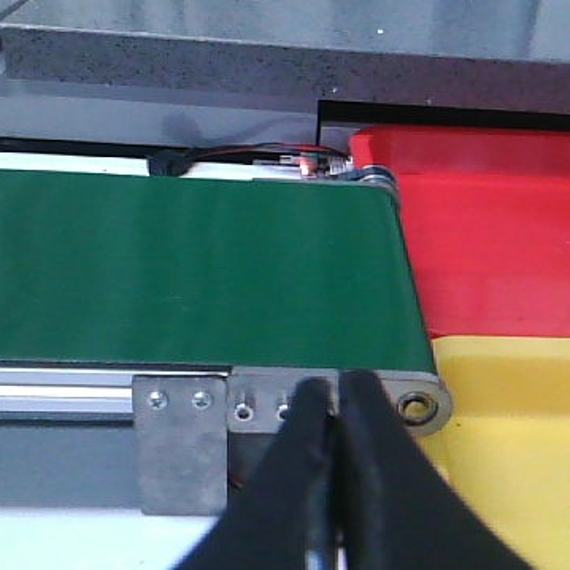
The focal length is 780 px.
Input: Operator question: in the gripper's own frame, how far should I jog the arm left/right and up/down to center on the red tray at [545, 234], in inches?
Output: The sideways and vertical offset from the gripper's axis to the red tray at [545, 234] is 5.7 in to the right and 4.8 in down.
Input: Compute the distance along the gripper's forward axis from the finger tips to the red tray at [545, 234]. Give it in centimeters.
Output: Approximately 39.3 cm.
